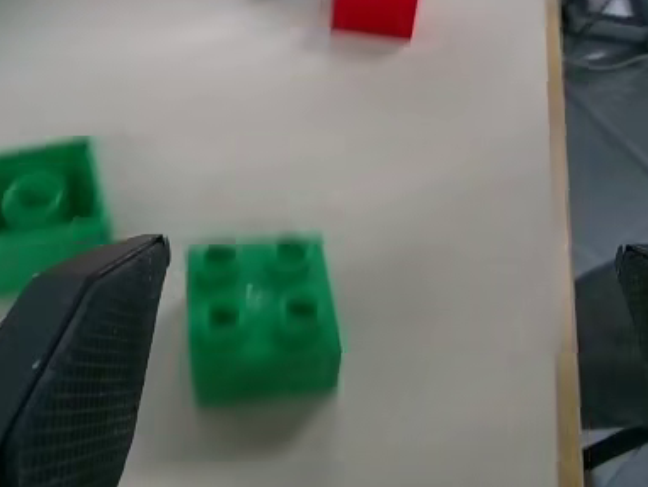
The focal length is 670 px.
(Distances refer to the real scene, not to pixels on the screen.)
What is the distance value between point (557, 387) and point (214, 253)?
0.286 feet

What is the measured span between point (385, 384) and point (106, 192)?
0.097 metres

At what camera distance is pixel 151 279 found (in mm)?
97

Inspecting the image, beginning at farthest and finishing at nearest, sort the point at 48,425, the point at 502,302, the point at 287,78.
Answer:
the point at 287,78, the point at 502,302, the point at 48,425

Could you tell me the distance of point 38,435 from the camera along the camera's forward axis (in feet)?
0.205

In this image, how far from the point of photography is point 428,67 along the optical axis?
0.241 m

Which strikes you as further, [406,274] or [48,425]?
[406,274]

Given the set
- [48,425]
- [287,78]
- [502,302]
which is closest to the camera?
[48,425]

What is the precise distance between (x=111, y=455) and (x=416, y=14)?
22.6 cm

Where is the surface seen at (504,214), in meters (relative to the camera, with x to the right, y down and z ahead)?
(0.053, -0.009, 0.195)

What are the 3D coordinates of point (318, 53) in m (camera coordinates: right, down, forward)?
(-0.002, -0.070, 0.244)

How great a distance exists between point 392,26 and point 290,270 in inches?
5.38

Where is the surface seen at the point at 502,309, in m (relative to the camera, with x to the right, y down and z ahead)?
(0.046, 0.017, 0.173)

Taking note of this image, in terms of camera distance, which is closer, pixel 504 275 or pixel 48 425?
pixel 48 425

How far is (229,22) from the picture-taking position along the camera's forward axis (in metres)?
0.254

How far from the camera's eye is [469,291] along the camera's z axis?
0.176m

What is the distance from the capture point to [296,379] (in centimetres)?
14.8

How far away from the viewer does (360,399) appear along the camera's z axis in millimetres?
155

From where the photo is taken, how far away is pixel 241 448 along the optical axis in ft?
0.479

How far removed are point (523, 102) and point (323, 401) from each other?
0.134 metres

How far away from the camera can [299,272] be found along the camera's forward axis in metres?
0.149

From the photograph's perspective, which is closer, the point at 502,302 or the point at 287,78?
the point at 502,302
